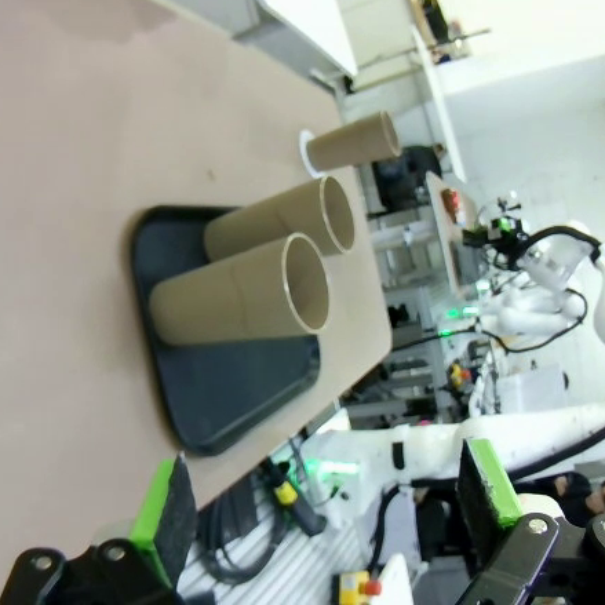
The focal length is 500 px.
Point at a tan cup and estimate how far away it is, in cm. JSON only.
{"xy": [266, 291], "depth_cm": 39.2}
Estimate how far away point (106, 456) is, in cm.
38.8
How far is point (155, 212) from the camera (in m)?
0.491
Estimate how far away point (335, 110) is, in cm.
110.6
